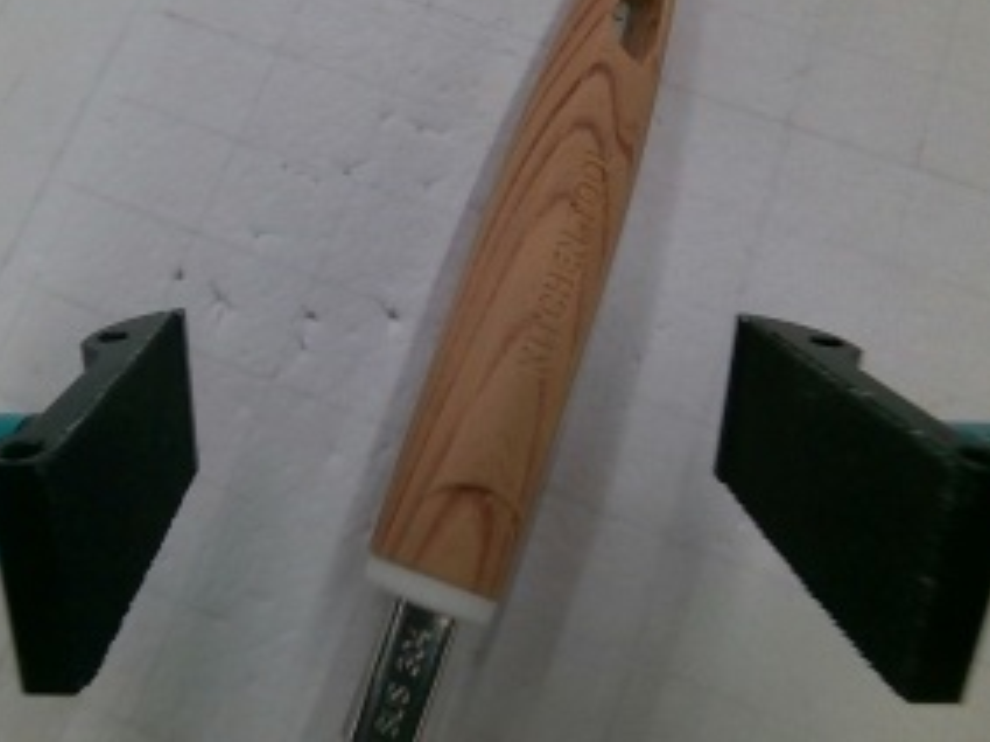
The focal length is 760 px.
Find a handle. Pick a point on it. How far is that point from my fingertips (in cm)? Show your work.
Where the fingertips would meet: at (449, 372), depth ~ 11.4 cm
Handle: at (536, 285), depth ~ 11.3 cm
Ahead = object depth - fingertip depth = 11.3 - 11.4 = -0.1 cm
Right of the fingertips ~ 1.3 cm
Down from the fingertips ~ -1.3 cm
Total distance = sqrt(ahead**2 + right**2 + down**2) = sqrt((-0.1)**2 + 1.3**2 + (-1.3)**2) = 1.8 cm
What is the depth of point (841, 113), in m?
0.140
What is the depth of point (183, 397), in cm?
10.0
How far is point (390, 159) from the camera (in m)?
0.140
